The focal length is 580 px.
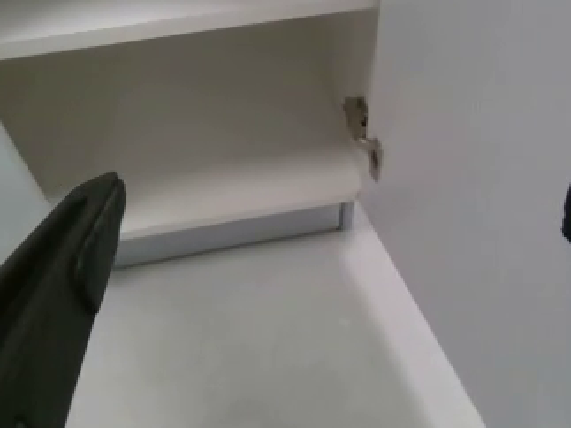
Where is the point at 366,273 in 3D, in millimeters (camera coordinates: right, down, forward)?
(109, 80, 771)

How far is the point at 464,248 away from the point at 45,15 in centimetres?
41.4

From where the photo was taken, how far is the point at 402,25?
480 mm

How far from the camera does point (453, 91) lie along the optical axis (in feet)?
1.41

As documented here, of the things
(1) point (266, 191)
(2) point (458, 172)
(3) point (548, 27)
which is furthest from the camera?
(1) point (266, 191)

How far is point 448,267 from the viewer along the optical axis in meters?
0.53

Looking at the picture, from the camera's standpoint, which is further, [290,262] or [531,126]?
[290,262]

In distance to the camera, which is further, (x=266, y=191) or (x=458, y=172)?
(x=266, y=191)

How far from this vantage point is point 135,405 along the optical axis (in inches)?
27.53

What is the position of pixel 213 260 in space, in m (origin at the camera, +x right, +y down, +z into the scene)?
(-0.099, 0.065, 0.804)

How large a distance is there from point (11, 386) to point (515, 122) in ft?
1.14

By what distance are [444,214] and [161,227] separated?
354 mm

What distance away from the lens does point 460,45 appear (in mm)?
399

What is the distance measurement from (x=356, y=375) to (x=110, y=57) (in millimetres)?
566

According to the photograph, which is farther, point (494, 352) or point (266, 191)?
point (266, 191)

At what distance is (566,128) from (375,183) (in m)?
0.34

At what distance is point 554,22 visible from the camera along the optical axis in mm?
299

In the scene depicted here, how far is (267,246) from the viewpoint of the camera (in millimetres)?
809

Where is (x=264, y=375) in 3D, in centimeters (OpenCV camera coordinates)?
(-2.5, 19.7, 70.5)

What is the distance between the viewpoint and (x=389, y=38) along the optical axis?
20.16 inches

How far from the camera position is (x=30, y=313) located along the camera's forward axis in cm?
8.6

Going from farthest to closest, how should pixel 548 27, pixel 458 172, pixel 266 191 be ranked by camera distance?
pixel 266 191 → pixel 458 172 → pixel 548 27

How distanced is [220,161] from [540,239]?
442 mm
